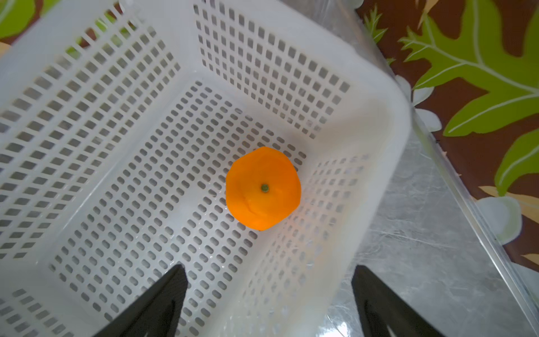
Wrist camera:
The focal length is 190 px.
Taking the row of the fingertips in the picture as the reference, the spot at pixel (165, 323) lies below it.
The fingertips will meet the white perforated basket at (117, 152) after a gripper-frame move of 16.9 centimeters left, 0.9 centimeters up and 13.0 centimeters forward.
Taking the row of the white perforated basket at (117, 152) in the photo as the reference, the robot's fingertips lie below it.
